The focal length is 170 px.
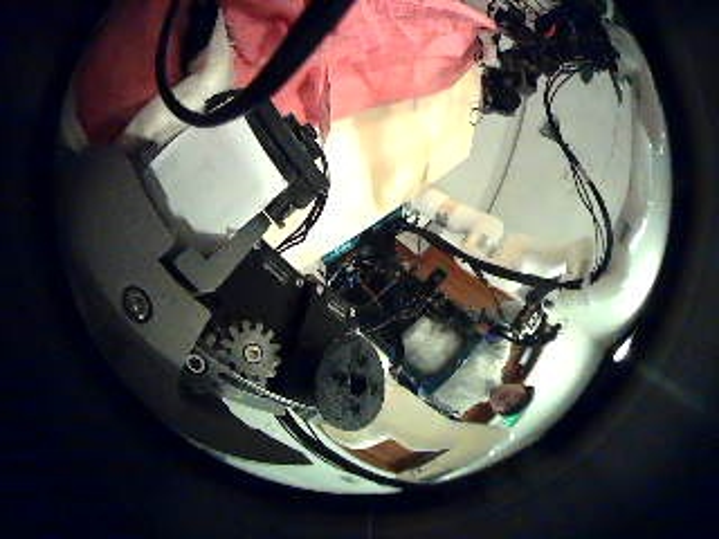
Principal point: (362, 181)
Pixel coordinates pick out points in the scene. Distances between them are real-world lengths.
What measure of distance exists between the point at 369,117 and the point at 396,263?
1.316 feet

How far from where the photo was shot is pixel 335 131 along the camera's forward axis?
0.262 meters

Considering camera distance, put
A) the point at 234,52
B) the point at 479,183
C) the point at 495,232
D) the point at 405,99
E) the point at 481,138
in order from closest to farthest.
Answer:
the point at 234,52, the point at 405,99, the point at 495,232, the point at 481,138, the point at 479,183

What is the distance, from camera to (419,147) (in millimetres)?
418

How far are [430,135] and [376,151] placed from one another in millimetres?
192

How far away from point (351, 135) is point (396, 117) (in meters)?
0.110

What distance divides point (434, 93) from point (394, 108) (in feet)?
0.445

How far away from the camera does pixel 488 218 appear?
0.401 m

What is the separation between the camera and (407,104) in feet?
1.081

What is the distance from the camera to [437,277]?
366mm

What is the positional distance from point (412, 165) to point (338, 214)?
0.753ft

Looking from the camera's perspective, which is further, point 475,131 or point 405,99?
point 475,131

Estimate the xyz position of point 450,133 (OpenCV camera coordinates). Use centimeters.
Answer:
(28.3, -15.5, 49.7)

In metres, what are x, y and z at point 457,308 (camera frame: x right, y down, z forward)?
(0.416, 0.556, 0.567)

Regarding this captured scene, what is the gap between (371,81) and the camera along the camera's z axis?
0.243m

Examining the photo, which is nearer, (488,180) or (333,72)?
(333,72)

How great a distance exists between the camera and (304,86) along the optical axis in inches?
7.27

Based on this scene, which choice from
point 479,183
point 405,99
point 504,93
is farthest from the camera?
point 479,183

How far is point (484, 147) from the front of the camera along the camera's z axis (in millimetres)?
993

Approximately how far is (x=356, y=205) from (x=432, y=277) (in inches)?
10.47

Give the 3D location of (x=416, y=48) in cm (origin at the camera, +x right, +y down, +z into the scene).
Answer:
(10.4, -25.5, 26.2)

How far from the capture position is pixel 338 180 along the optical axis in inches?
12.12

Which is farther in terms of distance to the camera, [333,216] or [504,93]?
[333,216]
